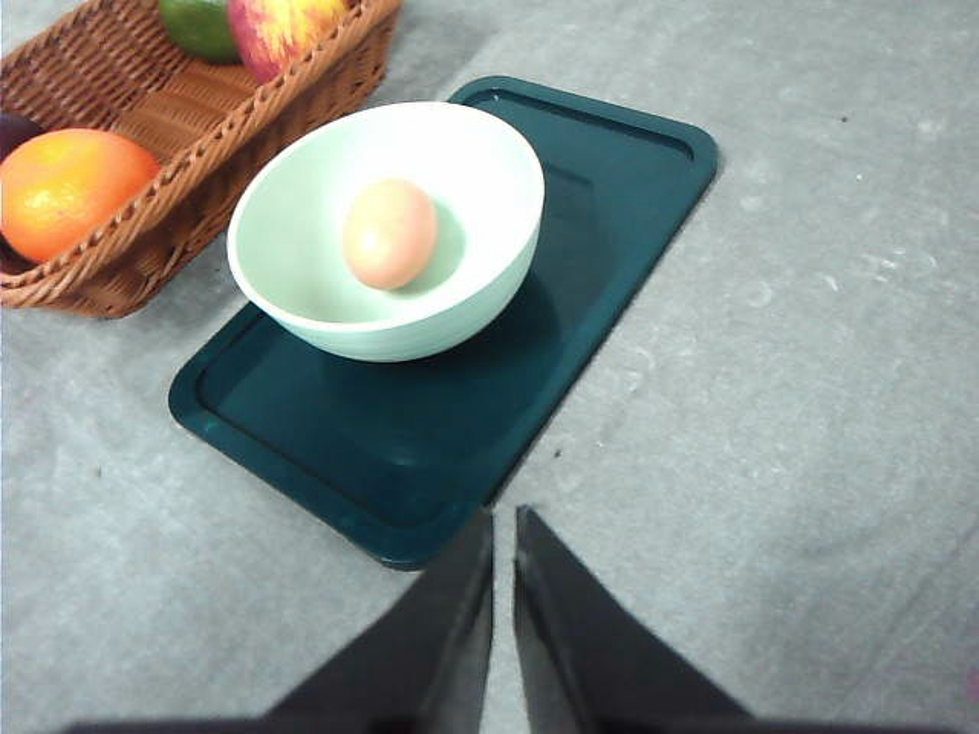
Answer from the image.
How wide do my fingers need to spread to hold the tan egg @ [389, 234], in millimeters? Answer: 45 millimeters
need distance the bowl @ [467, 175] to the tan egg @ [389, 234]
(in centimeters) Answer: 5.1 centimeters
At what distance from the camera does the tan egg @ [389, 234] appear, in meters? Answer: 0.309 meters
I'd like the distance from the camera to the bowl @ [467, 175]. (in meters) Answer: 0.330 meters
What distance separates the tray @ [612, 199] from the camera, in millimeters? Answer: 352 millimeters
